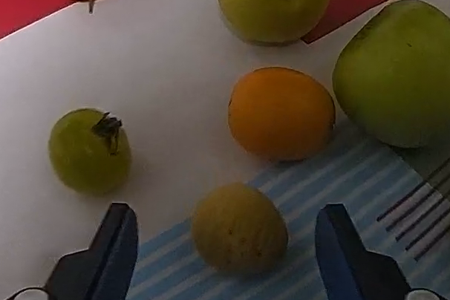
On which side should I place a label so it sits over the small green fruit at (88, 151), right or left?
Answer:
left
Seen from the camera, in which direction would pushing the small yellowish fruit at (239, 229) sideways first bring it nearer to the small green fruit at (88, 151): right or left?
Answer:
left
